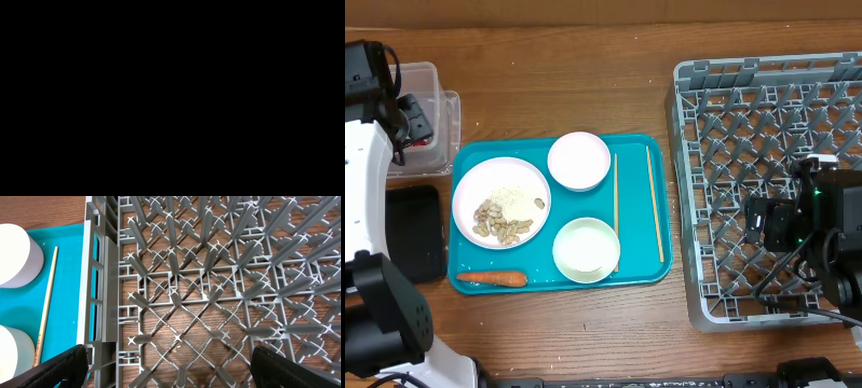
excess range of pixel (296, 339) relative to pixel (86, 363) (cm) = 15.7
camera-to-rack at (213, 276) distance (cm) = 28.8
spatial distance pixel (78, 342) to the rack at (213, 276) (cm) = 21.6
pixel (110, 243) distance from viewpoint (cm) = 27.7
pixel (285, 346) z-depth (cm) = 25.1
